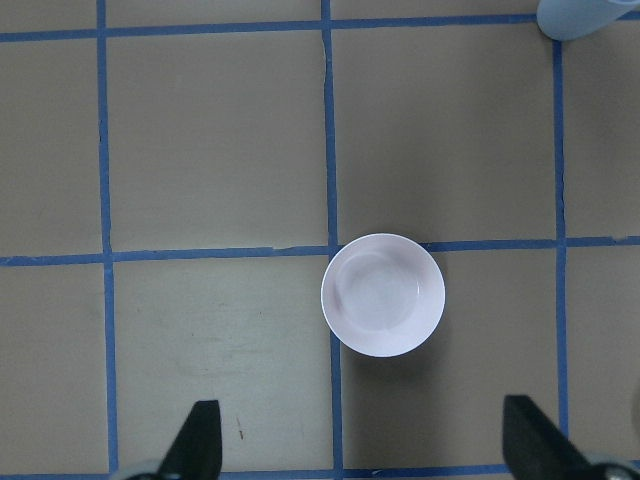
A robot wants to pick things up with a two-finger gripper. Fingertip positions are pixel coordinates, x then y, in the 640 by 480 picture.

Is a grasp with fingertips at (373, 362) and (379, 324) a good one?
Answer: Yes

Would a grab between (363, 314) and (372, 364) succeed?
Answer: Yes

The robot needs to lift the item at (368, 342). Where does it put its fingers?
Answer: [[403, 297], [448, 258]]

